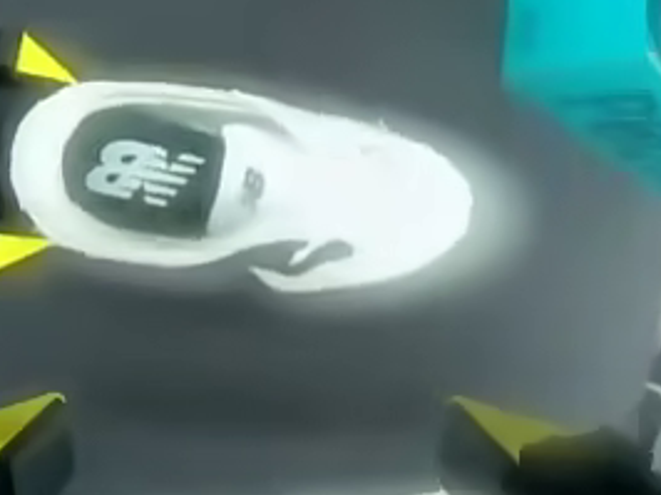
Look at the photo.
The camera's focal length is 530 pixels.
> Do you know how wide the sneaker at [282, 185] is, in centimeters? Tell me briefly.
Measured across, the sneaker at [282, 185] comes to 7.8 centimeters.
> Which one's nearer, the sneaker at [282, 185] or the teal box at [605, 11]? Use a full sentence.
Measured from the camera, the closer of the sneaker at [282, 185] and the teal box at [605, 11] is the sneaker.
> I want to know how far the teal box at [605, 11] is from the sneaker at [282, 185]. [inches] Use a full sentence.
The actual distance between the teal box at [605, 11] and the sneaker at [282, 185] is close to 12.0 inches.
